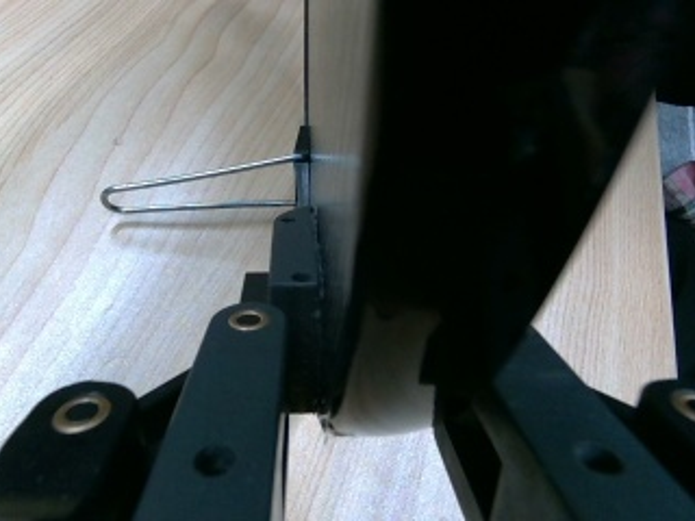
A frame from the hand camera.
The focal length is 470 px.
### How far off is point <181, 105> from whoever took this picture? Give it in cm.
I'd estimate 20.6 cm.

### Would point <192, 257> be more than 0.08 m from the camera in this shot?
yes

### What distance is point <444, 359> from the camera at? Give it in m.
Point <444, 359> sits about 0.065 m away.

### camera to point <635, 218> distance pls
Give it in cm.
That's 22.4 cm.

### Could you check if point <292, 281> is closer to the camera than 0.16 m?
yes

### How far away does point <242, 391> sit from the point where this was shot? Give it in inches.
It's roughly 2.4 in from the lens.

